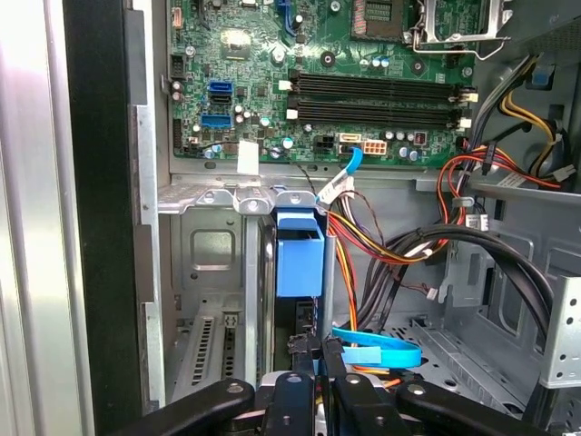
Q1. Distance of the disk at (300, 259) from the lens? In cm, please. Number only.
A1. 16.4

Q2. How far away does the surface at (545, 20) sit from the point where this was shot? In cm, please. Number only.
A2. 24.4

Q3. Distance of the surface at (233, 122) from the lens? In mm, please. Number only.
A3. 285

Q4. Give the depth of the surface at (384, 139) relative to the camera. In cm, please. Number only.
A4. 30.1

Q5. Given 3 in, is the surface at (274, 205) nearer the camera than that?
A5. Nope

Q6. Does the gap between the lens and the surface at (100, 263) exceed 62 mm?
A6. Yep

